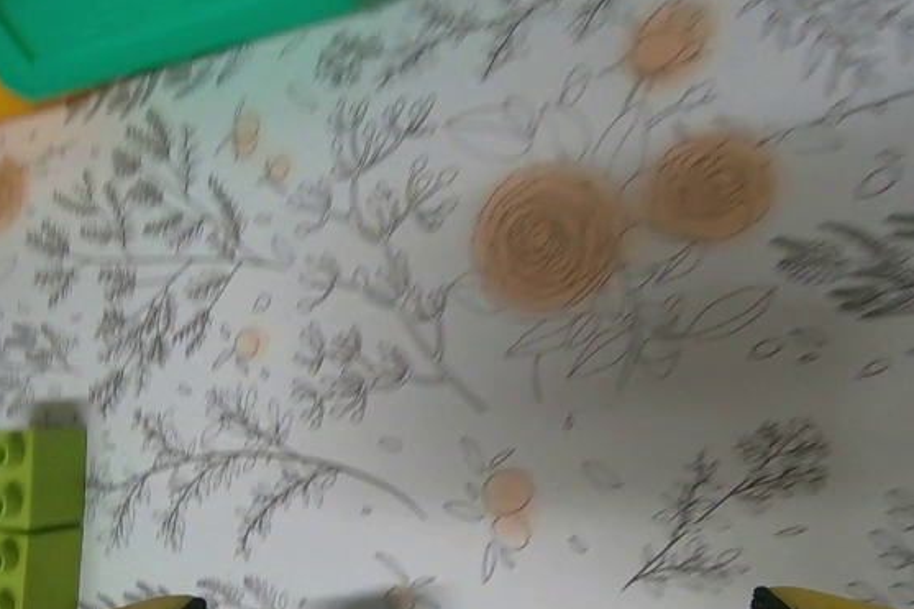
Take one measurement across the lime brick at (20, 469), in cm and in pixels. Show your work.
Physical size ≈ 3.1 cm
Opposite edges: (20, 430), (20, 529)
Size in pixels = 529 - 430 = 99 px
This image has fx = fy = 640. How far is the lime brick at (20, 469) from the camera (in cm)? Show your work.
Distance from the camera = focal length · physical size / size in pixels = 640 · 3.1 / 99 = 20.0 cm
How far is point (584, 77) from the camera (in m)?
0.163
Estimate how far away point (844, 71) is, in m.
0.141
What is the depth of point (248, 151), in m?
0.202
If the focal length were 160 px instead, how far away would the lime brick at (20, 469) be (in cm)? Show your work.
Distance from the camera = focal length · physical size / size in pixels = 160 · 3.1 / 99 = 5.0 cm
